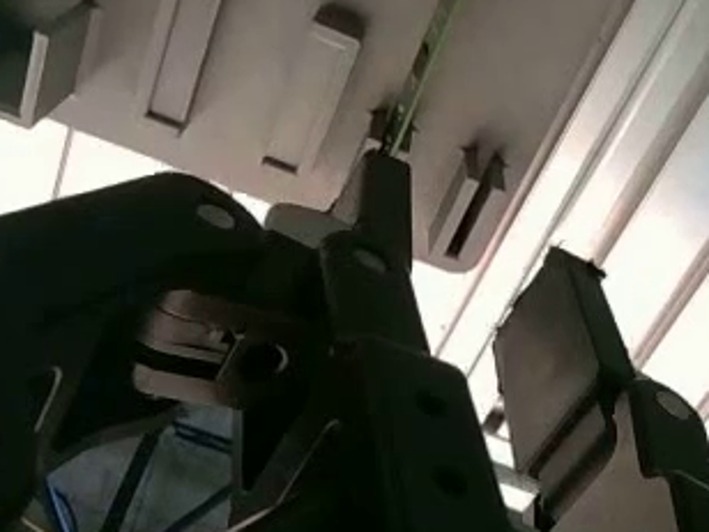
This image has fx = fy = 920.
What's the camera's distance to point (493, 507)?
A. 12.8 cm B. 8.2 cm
B. 8.2 cm
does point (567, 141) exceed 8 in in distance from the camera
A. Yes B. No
A. Yes
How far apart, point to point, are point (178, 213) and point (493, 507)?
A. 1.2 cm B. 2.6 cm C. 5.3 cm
C. 5.3 cm
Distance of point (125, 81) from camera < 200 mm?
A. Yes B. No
B. No
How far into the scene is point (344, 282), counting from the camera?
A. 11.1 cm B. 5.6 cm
A. 11.1 cm
